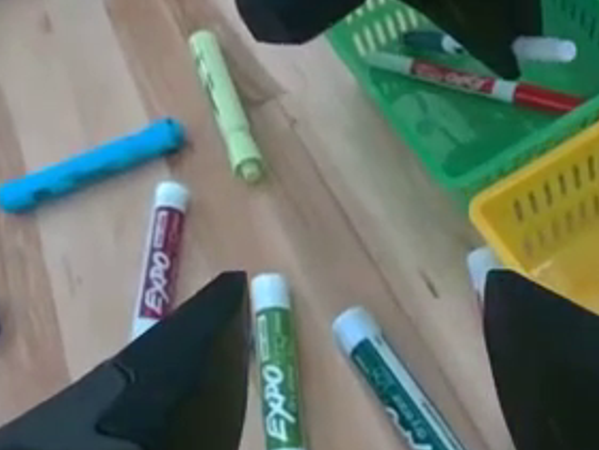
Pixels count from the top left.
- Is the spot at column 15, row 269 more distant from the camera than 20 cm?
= yes
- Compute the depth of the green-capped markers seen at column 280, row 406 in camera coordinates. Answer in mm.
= 300
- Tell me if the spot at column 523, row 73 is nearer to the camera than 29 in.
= yes
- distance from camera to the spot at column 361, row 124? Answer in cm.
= 38.1
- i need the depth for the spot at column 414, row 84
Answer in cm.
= 38.2
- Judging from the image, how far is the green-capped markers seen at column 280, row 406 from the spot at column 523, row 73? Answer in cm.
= 21.3
